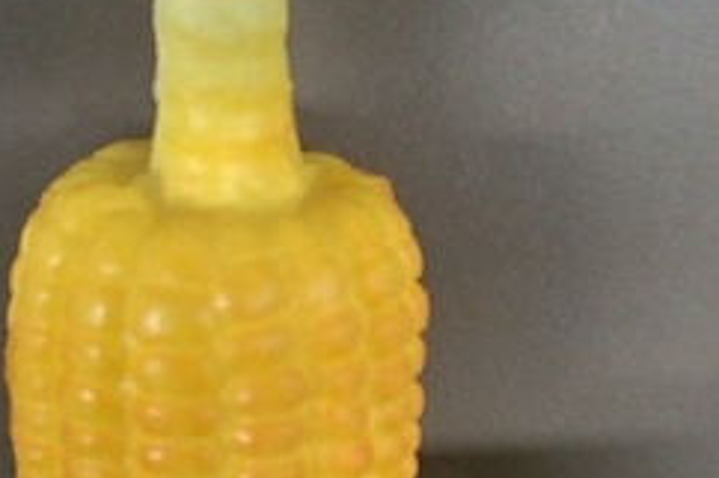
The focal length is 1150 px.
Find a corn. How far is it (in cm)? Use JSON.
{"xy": [218, 423], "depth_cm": 12.1}
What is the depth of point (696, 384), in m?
0.16
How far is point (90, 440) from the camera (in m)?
0.12
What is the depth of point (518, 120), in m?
0.15
